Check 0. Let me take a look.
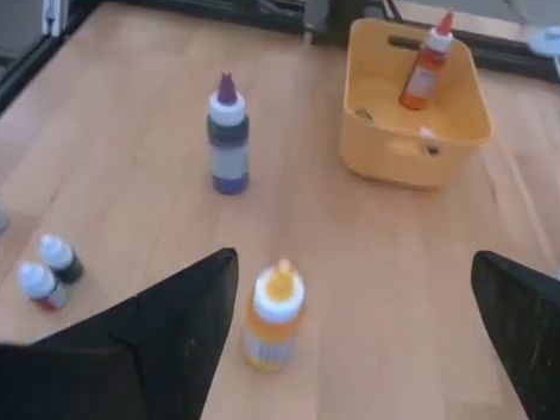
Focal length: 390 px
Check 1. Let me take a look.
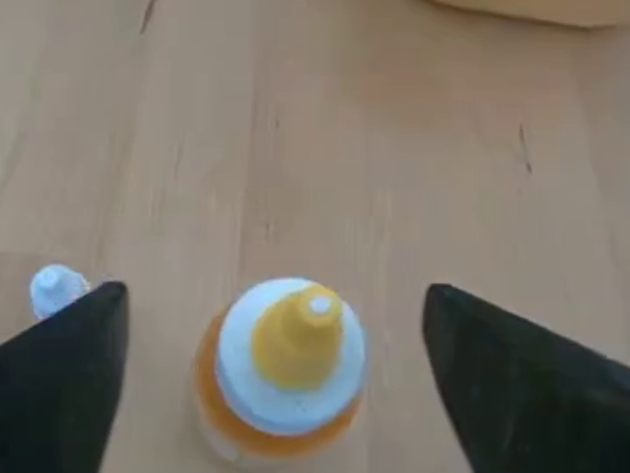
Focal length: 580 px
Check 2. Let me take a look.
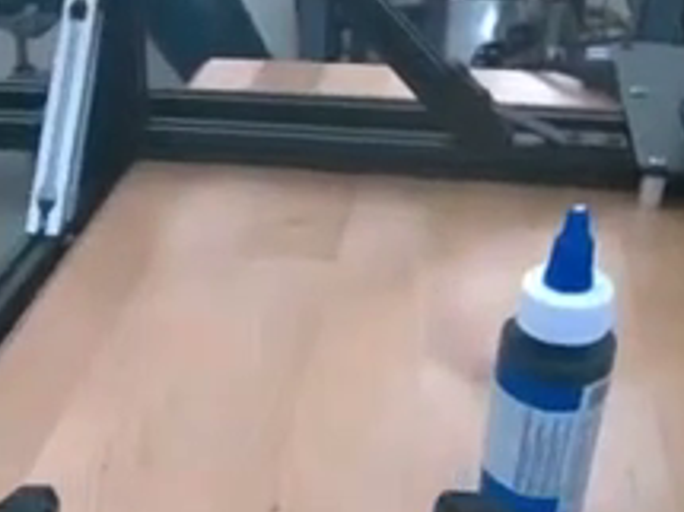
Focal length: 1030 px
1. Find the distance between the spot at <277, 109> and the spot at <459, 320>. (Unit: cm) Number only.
23.1
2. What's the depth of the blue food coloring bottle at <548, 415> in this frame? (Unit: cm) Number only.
33.8
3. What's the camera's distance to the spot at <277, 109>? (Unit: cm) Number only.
66.3
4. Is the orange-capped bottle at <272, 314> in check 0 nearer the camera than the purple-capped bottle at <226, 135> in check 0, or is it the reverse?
orange-capped bottle
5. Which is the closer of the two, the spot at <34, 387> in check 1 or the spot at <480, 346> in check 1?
spot at <34, 387> in check 1
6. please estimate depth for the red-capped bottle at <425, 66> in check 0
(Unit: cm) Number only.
41.7
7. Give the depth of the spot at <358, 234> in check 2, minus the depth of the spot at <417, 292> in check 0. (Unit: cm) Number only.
24.3
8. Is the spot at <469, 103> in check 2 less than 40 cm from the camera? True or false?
false
